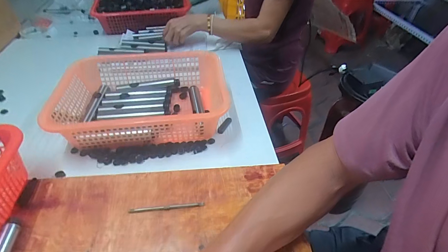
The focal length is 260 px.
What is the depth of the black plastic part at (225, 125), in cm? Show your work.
Opposite edges: (230, 117), (218, 133)
Actual size ≈ 4.4 cm
Apparent size = √((230 - 218)² + (133 - 117)²) = 20 px
Depth = focal length × actual size / apparent size = 260 × 4.4 / 20 = 57.2 cm
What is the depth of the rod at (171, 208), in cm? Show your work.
Opposite edges: (128, 211), (204, 203)
Actual size ≈ 12.0 cm
Apparent size = √((204 - 128)² + (211 - 203)²) = 76 px
Depth = focal length × actual size / apparent size = 260 × 12.0 / 76 = 41.1 cm
